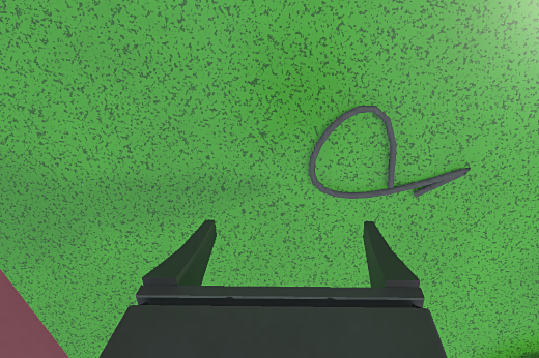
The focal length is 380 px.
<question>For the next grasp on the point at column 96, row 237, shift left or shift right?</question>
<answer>left</answer>
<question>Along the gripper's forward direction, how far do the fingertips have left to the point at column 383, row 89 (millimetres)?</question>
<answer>77 millimetres</answer>
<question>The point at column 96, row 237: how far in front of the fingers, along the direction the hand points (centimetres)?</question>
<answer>7.8 centimetres</answer>
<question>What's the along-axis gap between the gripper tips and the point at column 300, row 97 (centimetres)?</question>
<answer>7.7 centimetres</answer>
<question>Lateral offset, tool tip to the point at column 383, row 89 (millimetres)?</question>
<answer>54 millimetres right</answer>
